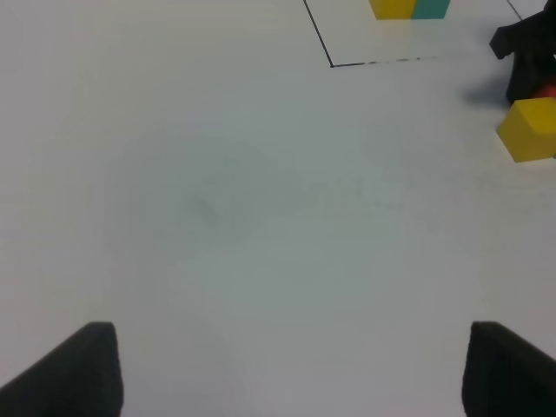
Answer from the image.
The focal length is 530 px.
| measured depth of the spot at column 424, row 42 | 55 centimetres |
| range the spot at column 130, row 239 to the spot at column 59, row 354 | 29 centimetres |
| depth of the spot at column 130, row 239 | 38 centimetres |
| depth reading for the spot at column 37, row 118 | 44 centimetres |
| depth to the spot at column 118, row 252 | 38 centimetres |
